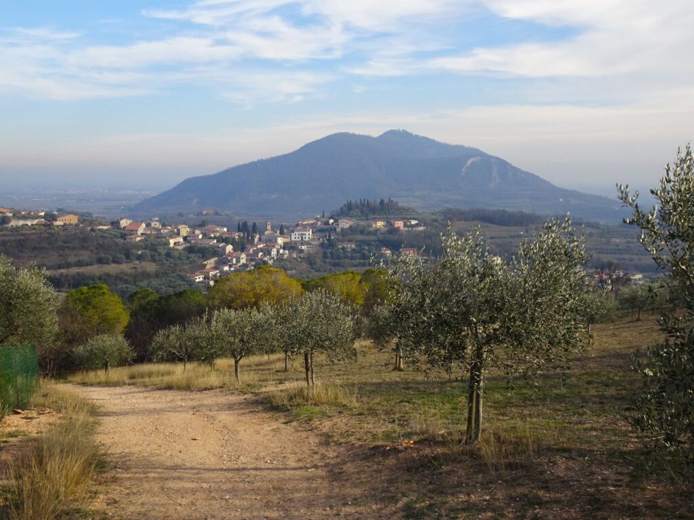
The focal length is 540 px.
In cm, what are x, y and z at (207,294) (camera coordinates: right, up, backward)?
(-1405, -350, -5406)

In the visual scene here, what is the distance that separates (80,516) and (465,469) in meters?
6.20

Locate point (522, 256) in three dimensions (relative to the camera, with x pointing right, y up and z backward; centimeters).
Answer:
(315, 7, -963)

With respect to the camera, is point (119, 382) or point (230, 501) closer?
point (230, 501)

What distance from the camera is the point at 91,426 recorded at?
46.1 ft

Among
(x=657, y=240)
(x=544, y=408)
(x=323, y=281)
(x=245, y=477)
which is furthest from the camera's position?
(x=323, y=281)

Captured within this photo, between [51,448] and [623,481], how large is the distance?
9677 mm

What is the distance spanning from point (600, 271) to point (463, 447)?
202ft

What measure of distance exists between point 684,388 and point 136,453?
10.7 meters

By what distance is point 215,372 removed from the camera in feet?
88.0

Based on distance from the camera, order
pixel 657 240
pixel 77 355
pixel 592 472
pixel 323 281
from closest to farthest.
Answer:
1. pixel 657 240
2. pixel 592 472
3. pixel 77 355
4. pixel 323 281

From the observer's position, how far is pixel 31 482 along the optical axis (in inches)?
334

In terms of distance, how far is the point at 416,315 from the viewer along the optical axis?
385 inches

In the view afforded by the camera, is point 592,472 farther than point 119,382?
No

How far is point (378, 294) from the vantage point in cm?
4962

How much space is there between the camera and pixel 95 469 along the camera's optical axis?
33.7 feet

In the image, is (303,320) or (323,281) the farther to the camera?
(323,281)

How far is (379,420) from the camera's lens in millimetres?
13703

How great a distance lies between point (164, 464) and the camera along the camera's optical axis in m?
11.2

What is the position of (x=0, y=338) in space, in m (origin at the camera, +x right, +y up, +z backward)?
(-13.73, -3.13, -21.33)

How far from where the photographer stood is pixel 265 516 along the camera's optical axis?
838 cm

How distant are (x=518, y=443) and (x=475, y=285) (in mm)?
3145

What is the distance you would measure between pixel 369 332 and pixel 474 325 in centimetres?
2329
